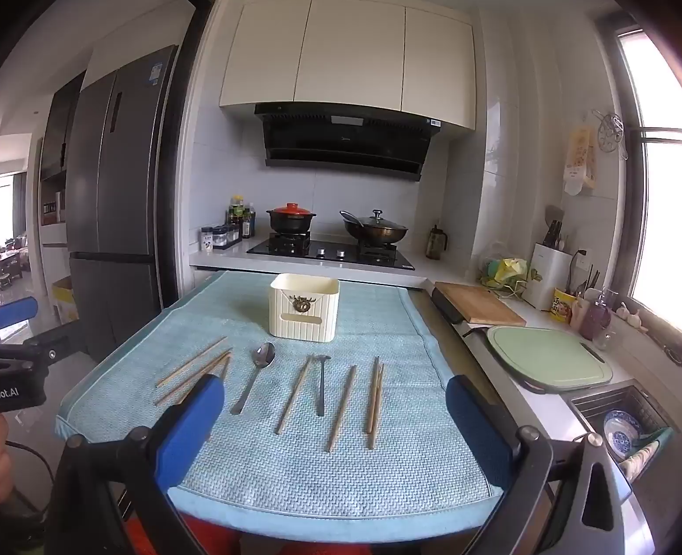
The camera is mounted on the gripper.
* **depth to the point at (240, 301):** 0.81 m
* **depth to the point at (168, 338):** 0.55 m
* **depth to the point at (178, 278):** 1.03 m
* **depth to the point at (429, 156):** 1.48 m
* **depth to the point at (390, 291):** 1.02 m
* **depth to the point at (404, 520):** 0.23 m
